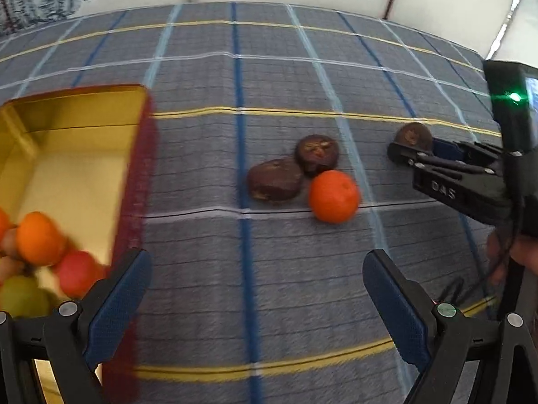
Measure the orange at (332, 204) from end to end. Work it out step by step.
Real size ≈ 3.8 cm
Endpoints: (328, 222), (340, 171)
Size in pixels = √((340 - 328)² + (222 - 171)²) = 52 px
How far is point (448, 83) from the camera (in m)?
0.37
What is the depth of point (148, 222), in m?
0.19
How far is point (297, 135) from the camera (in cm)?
25.3
